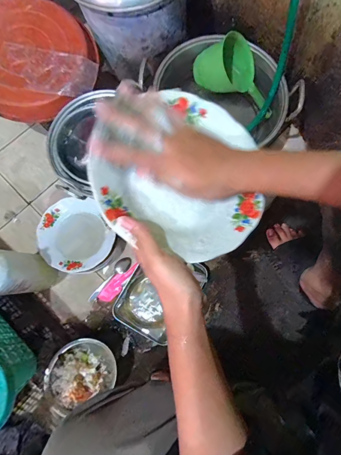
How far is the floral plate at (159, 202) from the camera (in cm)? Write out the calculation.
Opposite edges: (93, 196), (264, 196)
True span ≈ 20.9 cm
Span in pixels = 264 − 93 = 171 px
Focal length ≈ 280 px
Distance from the camera = focal length × true span ÷ span in pixels = 280 × 20.9 ÷ 171 = 34.2 cm
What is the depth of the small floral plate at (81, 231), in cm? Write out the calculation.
Opposite edges: (36, 236), (116, 236)
True span ≈ 22.8 cm
Span in pixels = 116 − 36 = 80 px
Distance from the camera = focal length × true span ÷ span in pixels = 280 × 22.8 ÷ 80 = 79.8 cm
